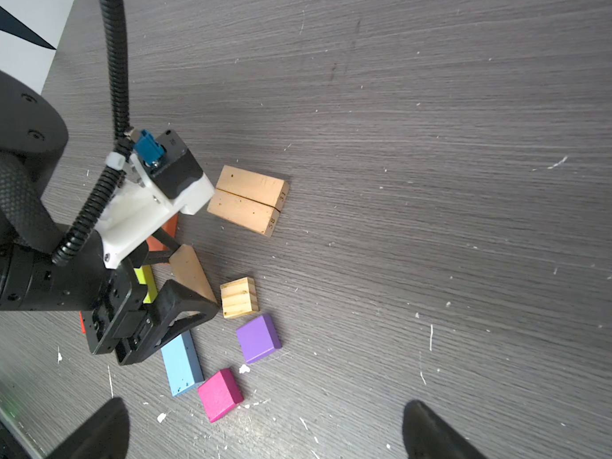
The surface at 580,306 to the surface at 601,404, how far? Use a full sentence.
Measured in 3D, the distance from the surface at 580,306 to the surface at 601,404 is 5.0 cm.

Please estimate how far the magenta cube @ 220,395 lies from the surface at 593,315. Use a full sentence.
As the crow flies, the magenta cube @ 220,395 to the surface at 593,315 is 25.7 cm.

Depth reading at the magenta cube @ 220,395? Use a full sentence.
The z-distance from the camera to the magenta cube @ 220,395 is 24.0 cm.

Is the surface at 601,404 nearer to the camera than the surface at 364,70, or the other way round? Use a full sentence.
Of the surface at 364,70 and the surface at 601,404, the one in front from the camera's view is the surface at 601,404.

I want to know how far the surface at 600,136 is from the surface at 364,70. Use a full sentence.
The surface at 600,136 and the surface at 364,70 sit about 17.2 cm from each other.

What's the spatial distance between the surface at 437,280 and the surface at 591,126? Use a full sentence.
Going straight from the surface at 437,280 to the surface at 591,126 covers 13.2 cm.

